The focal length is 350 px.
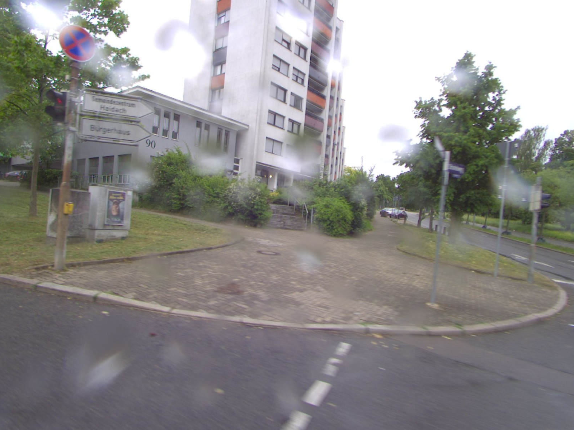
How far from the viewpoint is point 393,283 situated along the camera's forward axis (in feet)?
29.3

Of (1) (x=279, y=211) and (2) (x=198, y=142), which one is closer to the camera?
(1) (x=279, y=211)

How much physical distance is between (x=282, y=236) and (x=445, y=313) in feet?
35.0

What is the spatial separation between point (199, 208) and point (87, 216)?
40.0 ft

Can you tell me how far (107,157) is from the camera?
30.1 meters

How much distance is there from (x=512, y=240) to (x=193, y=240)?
33.5m

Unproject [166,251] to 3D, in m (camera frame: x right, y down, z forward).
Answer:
(-3.13, 0.91, 9.05)

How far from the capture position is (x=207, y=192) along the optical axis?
20.8 m

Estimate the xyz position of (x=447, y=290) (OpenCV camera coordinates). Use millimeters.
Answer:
(4047, 1846, 9052)

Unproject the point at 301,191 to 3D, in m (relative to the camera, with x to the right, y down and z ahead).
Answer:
(0.94, -1.49, 23.54)

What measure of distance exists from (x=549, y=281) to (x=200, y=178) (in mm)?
17589

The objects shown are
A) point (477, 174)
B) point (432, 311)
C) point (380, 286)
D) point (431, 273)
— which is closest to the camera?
point (432, 311)

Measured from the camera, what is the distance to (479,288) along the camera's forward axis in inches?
389

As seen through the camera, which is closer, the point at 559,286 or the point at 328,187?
the point at 559,286

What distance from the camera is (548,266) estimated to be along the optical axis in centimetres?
1839

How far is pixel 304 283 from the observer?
782 cm

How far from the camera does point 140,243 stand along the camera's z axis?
9.66 metres

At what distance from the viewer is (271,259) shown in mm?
10049

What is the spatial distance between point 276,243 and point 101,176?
750 inches

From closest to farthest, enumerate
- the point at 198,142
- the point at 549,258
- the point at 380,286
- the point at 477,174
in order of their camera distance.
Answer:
1. the point at 380,286
2. the point at 477,174
3. the point at 549,258
4. the point at 198,142

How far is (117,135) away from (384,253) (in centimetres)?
1138

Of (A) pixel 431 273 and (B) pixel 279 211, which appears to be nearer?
(A) pixel 431 273

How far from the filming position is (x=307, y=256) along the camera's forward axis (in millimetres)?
11397
